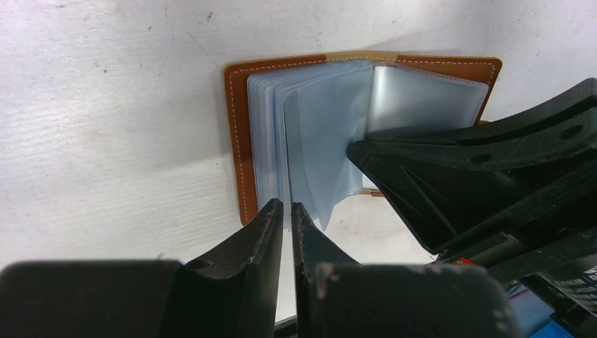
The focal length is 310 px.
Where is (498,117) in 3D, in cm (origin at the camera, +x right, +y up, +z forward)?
(17.0, 4.6, 25.5)

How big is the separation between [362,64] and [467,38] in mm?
85

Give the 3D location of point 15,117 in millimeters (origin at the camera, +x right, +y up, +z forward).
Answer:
(-122, 24, 130)

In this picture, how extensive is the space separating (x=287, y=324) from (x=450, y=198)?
214 mm

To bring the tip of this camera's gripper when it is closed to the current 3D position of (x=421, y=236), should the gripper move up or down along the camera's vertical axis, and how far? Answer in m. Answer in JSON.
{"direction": "down", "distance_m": 0.019}

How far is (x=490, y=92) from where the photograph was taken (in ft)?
0.768

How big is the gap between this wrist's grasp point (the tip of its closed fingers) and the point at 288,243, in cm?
9.4

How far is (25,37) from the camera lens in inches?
4.66

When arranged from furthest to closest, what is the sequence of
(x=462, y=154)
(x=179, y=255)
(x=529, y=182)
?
(x=179, y=255) > (x=462, y=154) > (x=529, y=182)

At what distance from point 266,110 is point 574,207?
0.133m

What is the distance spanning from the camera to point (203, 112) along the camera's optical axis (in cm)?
16.0

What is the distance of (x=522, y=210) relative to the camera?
0.406 feet

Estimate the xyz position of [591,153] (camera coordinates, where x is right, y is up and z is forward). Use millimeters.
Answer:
(103, 7, 105)

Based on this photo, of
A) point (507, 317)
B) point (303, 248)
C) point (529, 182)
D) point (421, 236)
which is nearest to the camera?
point (507, 317)

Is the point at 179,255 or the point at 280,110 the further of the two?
the point at 179,255

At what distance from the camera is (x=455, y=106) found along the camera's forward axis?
0.173 metres

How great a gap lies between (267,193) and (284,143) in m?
0.039

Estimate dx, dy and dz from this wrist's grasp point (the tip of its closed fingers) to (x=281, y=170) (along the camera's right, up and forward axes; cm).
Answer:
(-0.3, 1.8, 1.6)

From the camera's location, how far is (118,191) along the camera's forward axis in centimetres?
16.5

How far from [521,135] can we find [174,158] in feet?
0.577

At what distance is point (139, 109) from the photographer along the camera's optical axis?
0.148 m

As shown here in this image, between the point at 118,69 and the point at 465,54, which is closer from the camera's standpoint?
the point at 118,69

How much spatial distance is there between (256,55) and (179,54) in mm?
37

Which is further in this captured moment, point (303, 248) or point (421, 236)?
point (421, 236)

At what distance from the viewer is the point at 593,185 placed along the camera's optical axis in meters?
0.105

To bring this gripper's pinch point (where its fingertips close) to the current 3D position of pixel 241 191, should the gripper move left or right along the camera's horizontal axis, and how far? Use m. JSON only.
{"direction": "left", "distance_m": 0.030}

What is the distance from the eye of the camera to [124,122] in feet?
0.486
